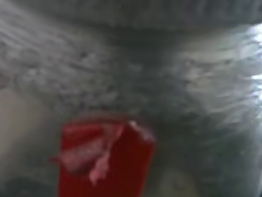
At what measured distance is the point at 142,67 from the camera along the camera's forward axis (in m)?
0.055

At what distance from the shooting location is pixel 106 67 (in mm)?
55

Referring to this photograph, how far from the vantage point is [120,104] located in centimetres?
5.7

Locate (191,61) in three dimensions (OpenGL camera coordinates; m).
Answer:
(0.008, 0.005, -0.056)

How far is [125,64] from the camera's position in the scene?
55 millimetres

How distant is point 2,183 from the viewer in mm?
60

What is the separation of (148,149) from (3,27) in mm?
28

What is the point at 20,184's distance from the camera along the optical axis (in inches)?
2.29

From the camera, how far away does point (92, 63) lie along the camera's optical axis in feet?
0.179

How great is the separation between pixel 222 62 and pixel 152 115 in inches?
0.47

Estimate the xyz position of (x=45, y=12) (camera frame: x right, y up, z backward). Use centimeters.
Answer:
(-1.2, 1.2, -5.2)

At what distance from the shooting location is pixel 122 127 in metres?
0.058

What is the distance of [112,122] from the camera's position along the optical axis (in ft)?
0.190

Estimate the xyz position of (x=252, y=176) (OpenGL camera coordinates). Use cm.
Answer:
(1.8, -1.2, -6.4)
